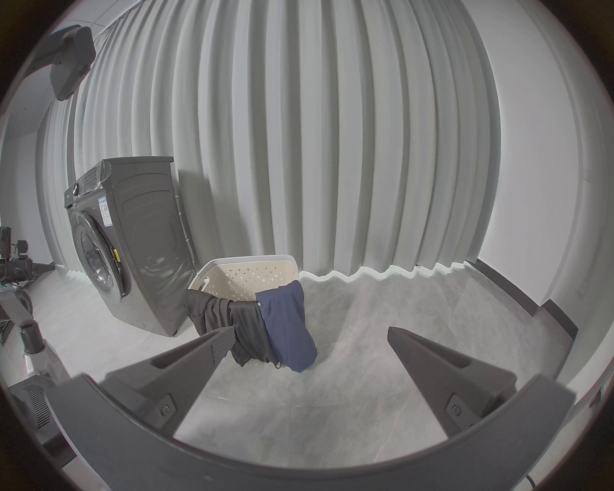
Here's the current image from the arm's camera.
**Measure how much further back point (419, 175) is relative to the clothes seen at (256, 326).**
369 mm

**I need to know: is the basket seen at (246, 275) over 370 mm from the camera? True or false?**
True

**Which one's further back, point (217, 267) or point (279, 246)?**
Point (279, 246)

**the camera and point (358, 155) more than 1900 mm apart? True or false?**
False

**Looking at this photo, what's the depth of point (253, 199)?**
863 mm

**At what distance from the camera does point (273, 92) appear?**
665 mm

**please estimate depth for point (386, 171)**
857 mm

